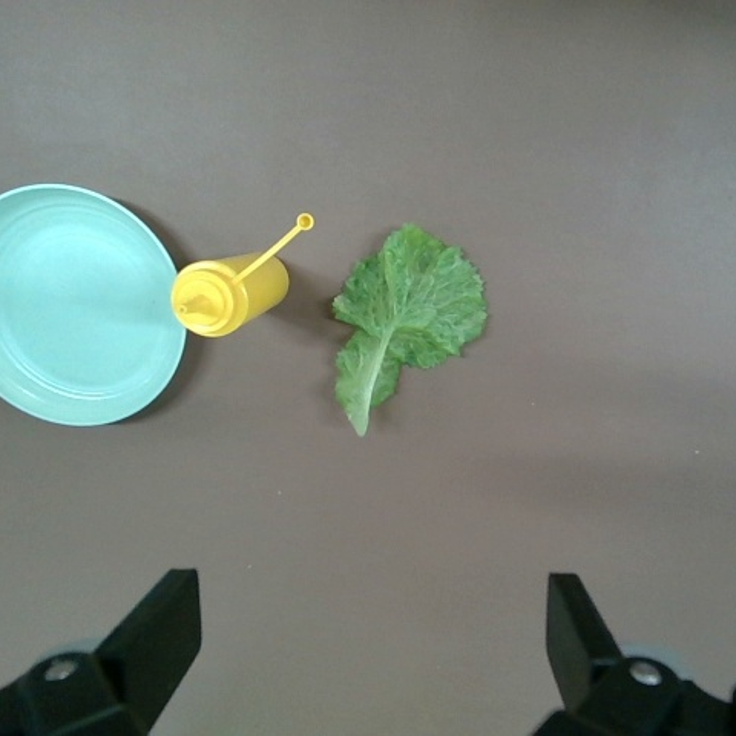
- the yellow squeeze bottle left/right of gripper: Left.
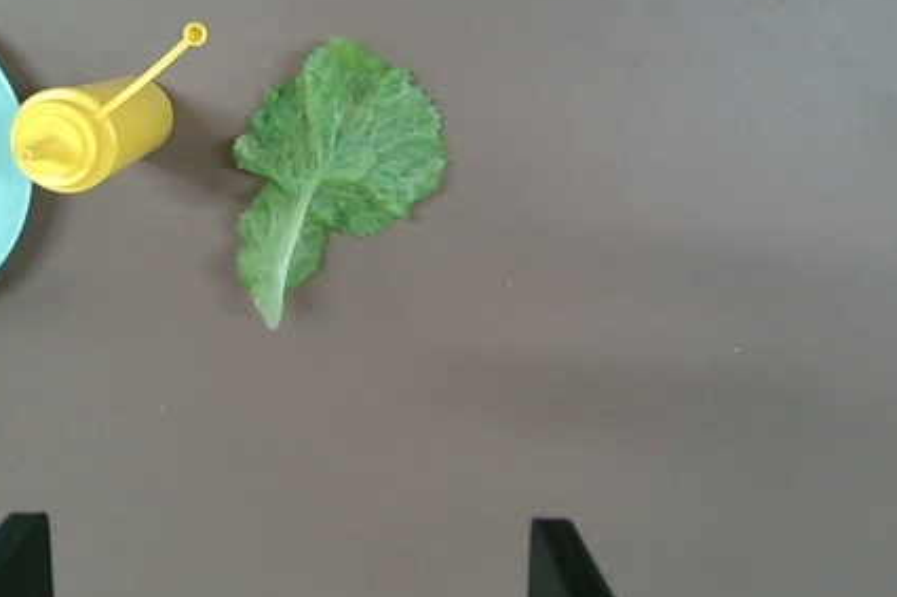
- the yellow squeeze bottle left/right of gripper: Left.
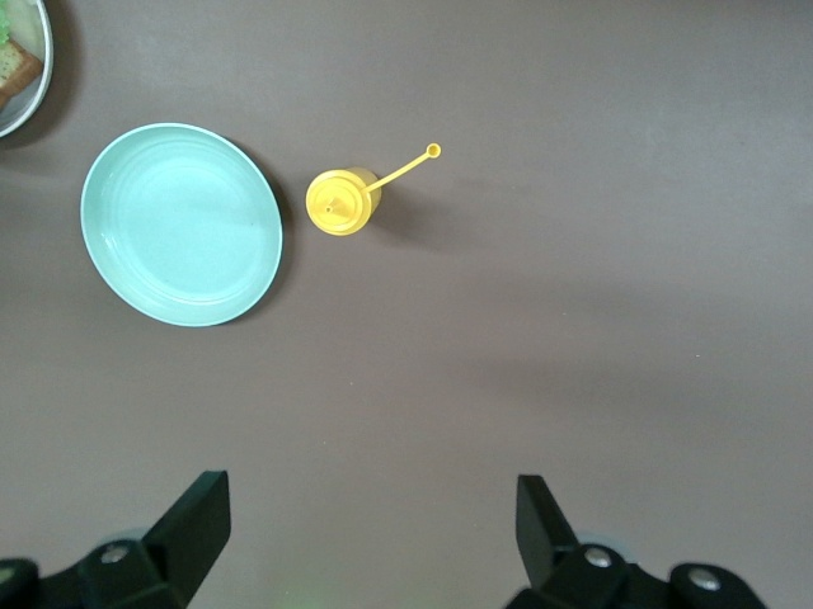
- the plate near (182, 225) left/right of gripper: Left.
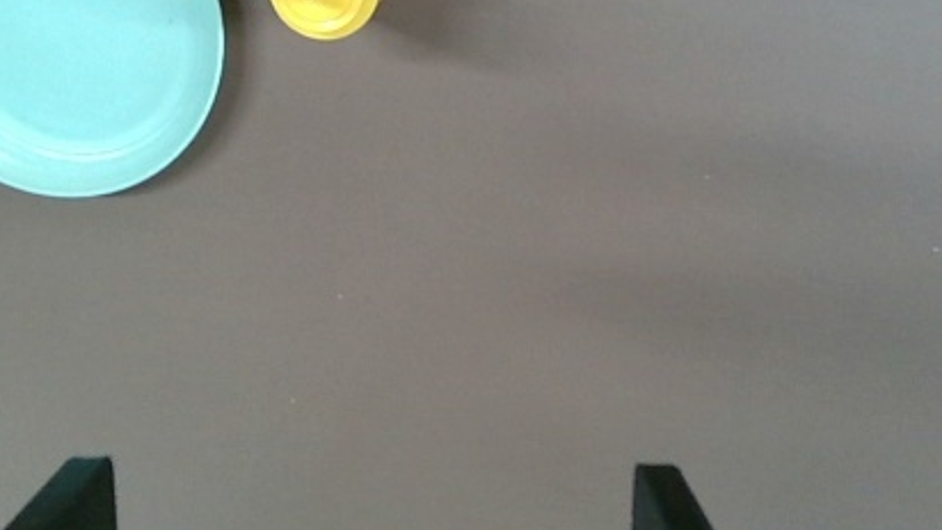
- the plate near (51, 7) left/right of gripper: Left.
